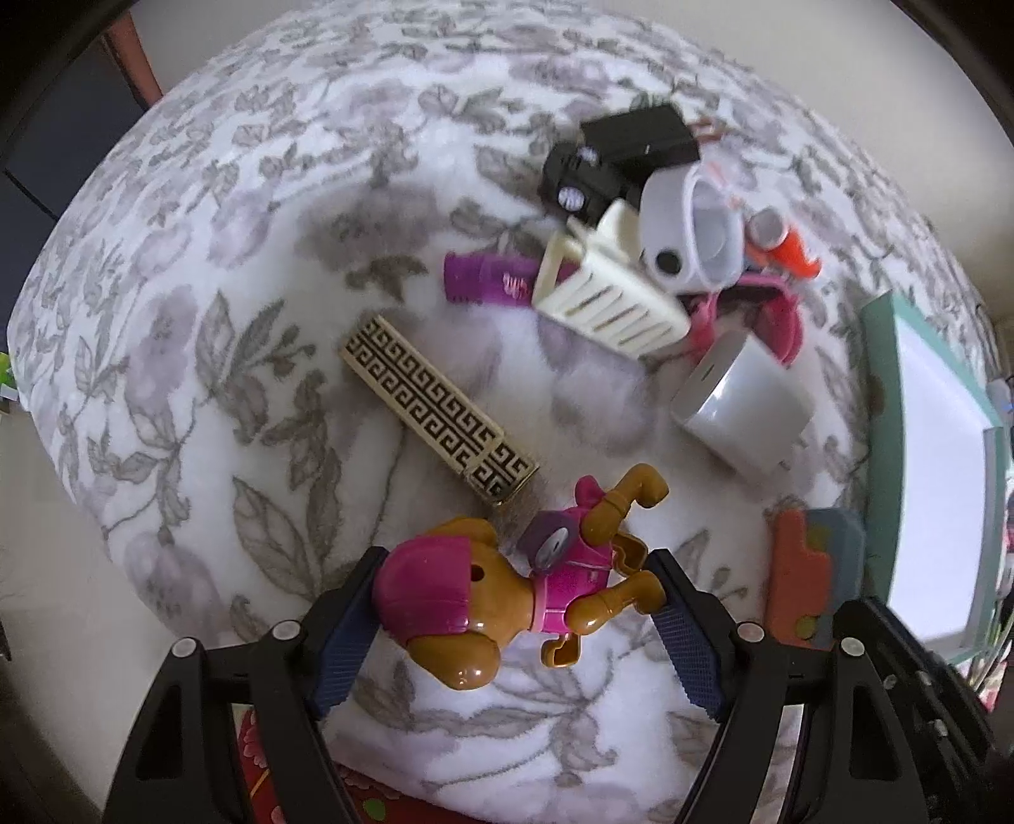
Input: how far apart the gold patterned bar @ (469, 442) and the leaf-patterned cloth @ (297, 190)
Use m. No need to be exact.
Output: 0.17 m
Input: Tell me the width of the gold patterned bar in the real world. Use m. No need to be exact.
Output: 0.02 m
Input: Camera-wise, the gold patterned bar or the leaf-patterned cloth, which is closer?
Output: the gold patterned bar
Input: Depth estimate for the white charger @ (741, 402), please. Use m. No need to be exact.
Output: 0.12 m
